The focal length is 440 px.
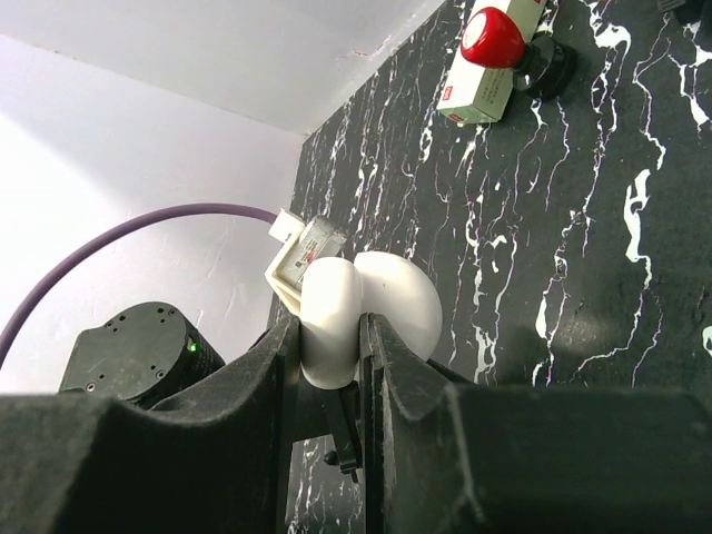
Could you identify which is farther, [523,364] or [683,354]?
[523,364]

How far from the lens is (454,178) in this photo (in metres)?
0.41

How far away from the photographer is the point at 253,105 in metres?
0.92

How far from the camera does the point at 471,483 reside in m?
0.03

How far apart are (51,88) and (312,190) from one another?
0.54m

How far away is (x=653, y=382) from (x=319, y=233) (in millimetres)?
186

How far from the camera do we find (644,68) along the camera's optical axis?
25.4cm

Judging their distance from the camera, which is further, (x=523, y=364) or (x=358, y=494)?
(x=358, y=494)

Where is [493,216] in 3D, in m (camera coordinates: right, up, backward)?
(0.109, 0.044, -0.350)

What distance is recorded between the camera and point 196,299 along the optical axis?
93.4cm

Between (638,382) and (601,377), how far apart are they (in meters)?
0.02

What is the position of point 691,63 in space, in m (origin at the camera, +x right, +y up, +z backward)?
(0.178, 0.110, -0.230)

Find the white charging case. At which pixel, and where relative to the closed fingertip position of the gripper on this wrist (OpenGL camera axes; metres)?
(333,317), offset (0.001, 0.003, 0.017)

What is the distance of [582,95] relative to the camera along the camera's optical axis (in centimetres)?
29.3

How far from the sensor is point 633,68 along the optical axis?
0.26m

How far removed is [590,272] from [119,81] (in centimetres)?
96.4

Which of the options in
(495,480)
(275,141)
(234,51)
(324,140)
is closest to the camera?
(495,480)

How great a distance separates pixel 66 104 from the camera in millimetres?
846
